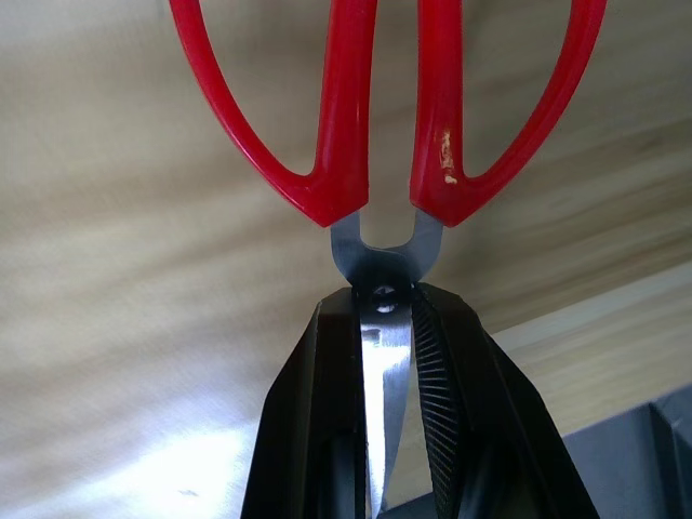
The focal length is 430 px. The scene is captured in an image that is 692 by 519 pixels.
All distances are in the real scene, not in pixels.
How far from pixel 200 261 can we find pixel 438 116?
8.5 cm

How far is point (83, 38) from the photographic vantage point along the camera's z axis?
111 mm

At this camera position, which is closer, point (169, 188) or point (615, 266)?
point (169, 188)

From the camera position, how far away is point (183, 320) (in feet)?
0.430

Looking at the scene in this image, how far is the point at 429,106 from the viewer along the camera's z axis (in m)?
0.076

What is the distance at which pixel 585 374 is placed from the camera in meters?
0.165

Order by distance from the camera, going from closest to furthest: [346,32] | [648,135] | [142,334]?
1. [346,32]
2. [142,334]
3. [648,135]

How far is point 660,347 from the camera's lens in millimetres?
170

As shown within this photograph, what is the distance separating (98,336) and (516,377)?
0.386 feet

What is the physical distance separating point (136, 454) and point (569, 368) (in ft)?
0.515

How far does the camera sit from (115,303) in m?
0.126

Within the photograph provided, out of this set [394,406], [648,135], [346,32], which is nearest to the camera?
[346,32]

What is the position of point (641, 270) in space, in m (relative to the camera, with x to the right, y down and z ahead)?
(0.114, 0.003, 0.162)

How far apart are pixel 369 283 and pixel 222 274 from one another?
57 millimetres

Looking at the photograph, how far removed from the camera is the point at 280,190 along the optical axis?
8.2 centimetres

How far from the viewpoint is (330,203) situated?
8.2 centimetres

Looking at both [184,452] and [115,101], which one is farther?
[184,452]

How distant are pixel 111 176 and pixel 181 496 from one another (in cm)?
10.5

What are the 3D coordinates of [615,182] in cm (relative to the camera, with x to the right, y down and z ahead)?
(9.8, -2.9, 15.3)

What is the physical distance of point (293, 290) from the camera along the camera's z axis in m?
0.136

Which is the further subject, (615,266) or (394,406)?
(615,266)

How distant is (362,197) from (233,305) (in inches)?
2.69

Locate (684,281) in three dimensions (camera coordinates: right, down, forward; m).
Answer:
(0.135, 0.008, 0.167)
